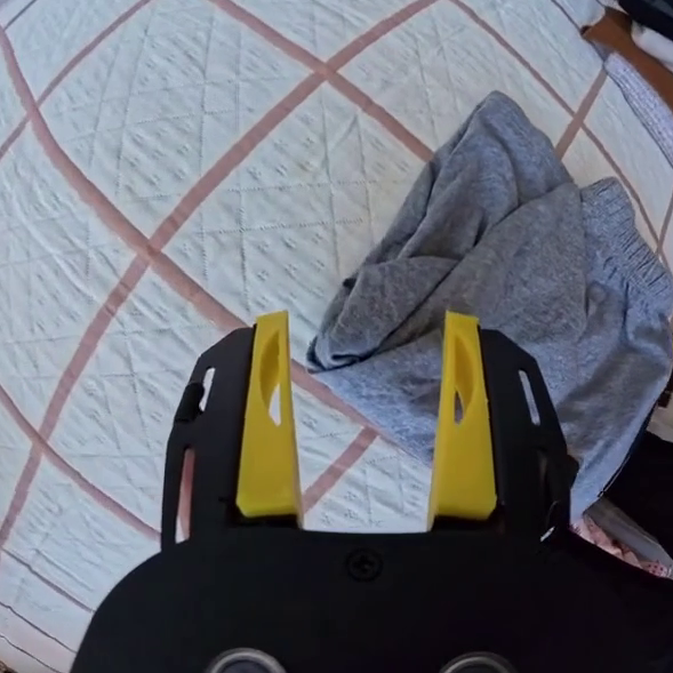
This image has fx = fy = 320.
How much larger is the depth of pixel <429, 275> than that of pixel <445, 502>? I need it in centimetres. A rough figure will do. about 13 cm
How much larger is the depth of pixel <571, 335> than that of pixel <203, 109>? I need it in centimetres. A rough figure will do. about 5 cm
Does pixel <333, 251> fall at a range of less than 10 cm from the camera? no
